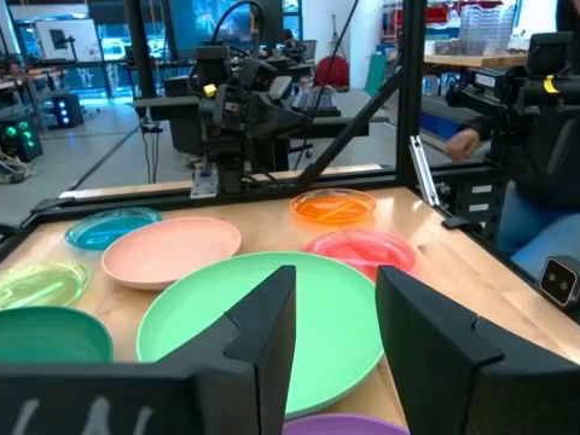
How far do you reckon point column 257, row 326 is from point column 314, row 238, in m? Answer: I'd say 0.539 m.
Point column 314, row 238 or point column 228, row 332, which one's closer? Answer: Point column 228, row 332 is in front.
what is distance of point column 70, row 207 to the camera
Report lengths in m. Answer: Roughly 0.773 m from the viewpoint.
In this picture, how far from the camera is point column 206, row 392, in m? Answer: Somewhere near 0.037 m.
